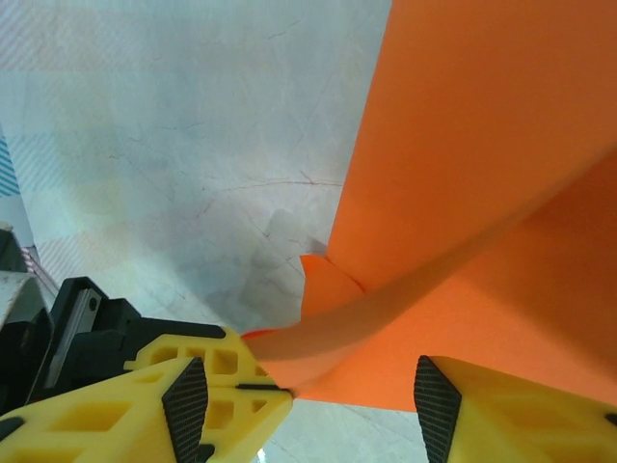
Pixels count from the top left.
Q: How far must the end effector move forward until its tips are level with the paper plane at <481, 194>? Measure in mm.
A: 28 mm.
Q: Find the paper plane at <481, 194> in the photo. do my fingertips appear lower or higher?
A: Lower.
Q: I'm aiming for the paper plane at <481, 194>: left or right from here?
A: Right.
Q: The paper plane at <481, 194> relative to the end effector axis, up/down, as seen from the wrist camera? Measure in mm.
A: 37 mm up.
